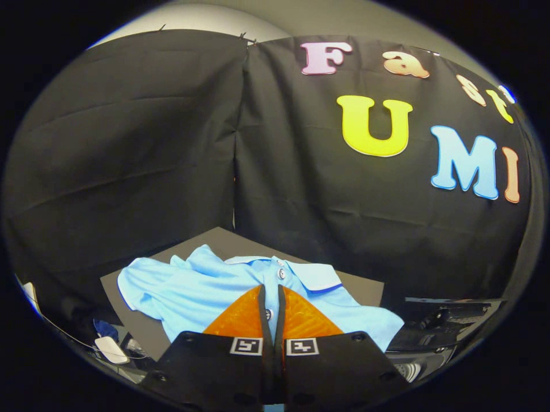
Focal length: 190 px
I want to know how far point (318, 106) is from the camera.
Looks like 71.3 centimetres.
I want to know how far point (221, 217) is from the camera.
Looks like 85.1 centimetres.
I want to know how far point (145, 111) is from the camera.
Looks like 48.0 centimetres.
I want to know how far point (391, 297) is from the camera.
Looks like 68.2 centimetres.
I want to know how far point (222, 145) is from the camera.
Looks like 77.0 centimetres.
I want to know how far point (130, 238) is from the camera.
Looks like 56.6 centimetres.
